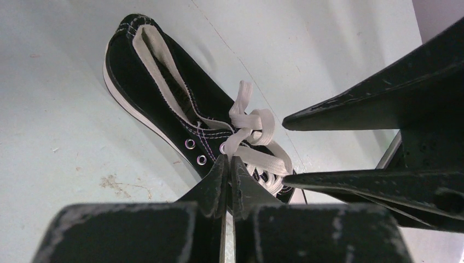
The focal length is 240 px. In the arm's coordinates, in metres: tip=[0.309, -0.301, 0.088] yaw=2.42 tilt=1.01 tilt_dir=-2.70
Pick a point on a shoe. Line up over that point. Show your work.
Shoe: at (160, 85)
Where the gripper would land: (204, 155)
Offset right in the picture ≈ -0.037 m
Offset up in the picture ≈ 0.047 m
Picture right, in the arm's axes = (cos(yaw), sin(yaw)) = (cos(2.42), sin(2.42)) = (-0.751, 0.661)
Picture up, in the arm's axes = (-sin(yaw), cos(yaw)) = (-0.661, -0.751)
Move = offset right × picture right + offset up × picture up = -0.037 × (-0.751, 0.661) + 0.047 × (-0.661, -0.751) = (-0.003, -0.060) m
Goal = tip + move = (0.309, -0.301) + (-0.003, -0.060) = (0.306, -0.361) m
Distance to move = √((-0.003)² + (-0.060)²) = 0.060 m
Lined up to begin with (within 0.02 m)? 0.060 ≥ 0.02, so no
